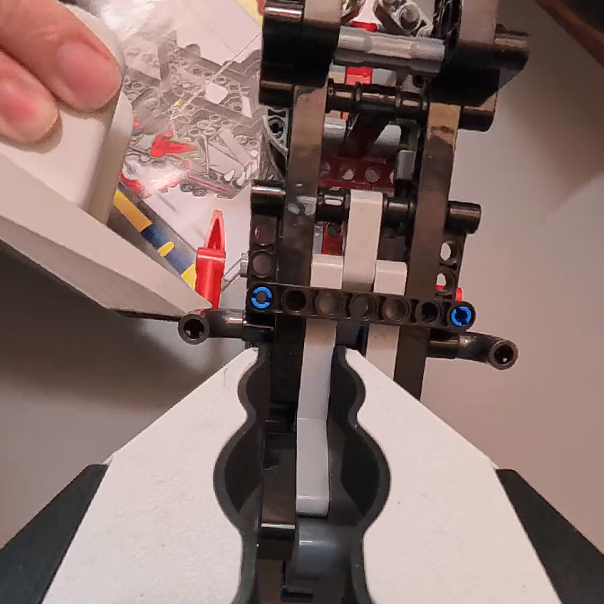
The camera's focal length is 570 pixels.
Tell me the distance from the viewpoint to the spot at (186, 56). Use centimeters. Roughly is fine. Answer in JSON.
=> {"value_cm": 24}
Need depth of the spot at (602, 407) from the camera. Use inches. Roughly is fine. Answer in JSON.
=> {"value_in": 9}
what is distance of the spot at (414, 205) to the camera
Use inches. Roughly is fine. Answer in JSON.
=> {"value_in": 6}
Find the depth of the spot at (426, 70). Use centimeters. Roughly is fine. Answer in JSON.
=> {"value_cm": 14}
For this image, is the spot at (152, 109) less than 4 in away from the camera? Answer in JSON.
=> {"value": false}
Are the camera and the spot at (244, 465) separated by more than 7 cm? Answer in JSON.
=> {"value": true}
